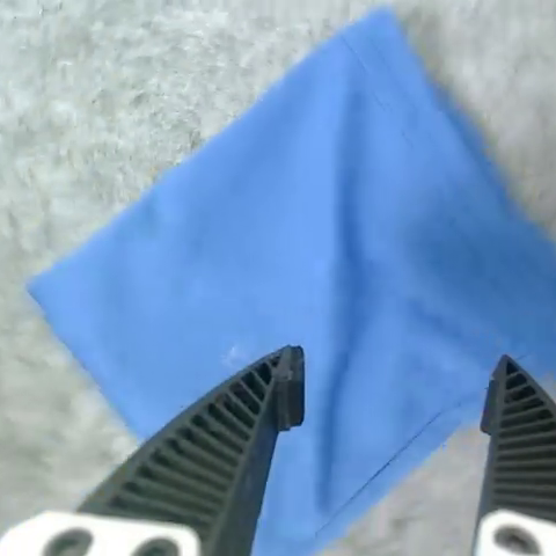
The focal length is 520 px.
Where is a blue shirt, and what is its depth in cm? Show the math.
Location: (331, 255)
Edge pixels: (135, 433), (496, 169)
Apparent size = √((496 − 135)² + (433 − 169)²) = 447 px
Real size ≈ 18.2 cm
Distance = focal length × real size / apparent size = 520 × 18.2 / 447 = 21.2 cm
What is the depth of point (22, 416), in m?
0.218
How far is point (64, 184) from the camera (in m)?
0.216
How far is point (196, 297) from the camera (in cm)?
21.4
